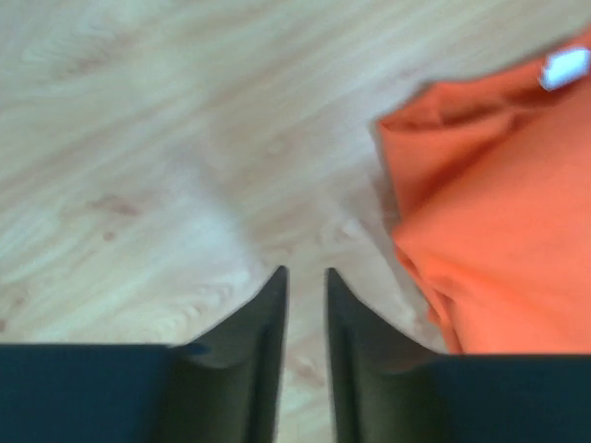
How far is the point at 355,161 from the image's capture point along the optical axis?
236mm

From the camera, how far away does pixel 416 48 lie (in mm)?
217

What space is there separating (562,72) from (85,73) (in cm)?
27.0

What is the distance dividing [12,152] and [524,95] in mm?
300

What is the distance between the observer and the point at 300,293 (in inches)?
10.39

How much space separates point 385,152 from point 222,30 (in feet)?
0.38

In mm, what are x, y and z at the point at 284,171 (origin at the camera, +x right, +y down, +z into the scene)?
(-6, -31, 234)

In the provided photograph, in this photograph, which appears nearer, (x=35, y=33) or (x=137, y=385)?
(x=137, y=385)

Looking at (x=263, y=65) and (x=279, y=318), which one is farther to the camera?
(x=263, y=65)

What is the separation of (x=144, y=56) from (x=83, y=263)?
0.428 feet

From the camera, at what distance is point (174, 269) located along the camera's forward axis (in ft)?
0.82

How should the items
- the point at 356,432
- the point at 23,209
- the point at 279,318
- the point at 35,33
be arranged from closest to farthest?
1. the point at 356,432
2. the point at 279,318
3. the point at 35,33
4. the point at 23,209

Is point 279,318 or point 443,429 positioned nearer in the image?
point 443,429

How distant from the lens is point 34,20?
0.20 m

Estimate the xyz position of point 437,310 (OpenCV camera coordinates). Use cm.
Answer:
(9.2, 5.7, 24.3)

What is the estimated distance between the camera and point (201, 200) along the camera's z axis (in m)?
0.23

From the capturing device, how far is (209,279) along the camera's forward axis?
0.25 metres

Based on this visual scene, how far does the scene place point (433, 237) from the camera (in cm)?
20.4

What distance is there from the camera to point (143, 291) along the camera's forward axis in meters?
0.25

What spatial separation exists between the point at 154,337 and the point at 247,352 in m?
0.22

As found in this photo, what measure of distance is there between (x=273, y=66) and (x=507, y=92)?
14.1cm

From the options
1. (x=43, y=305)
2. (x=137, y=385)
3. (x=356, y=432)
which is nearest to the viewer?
(x=137, y=385)

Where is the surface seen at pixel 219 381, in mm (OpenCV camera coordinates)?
(-9, 18, 44)
